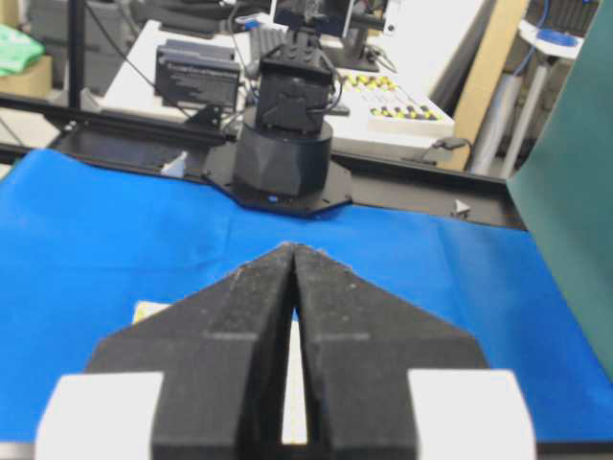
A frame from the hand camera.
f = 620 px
### is pixel (542, 145) behind pixel (593, 37) depth-wise
yes

### is the green sheet seen at (575, 192) behind pixel (159, 409) depth-wise
yes

### is pixel (396, 305) behind pixel (447, 305) depth-wise
no

### distance from camera to pixel (557, 171)?
Its depth is about 66.1 centimetres.

### Report the depth value at pixel (71, 259).
Depth: 59.1 centimetres.

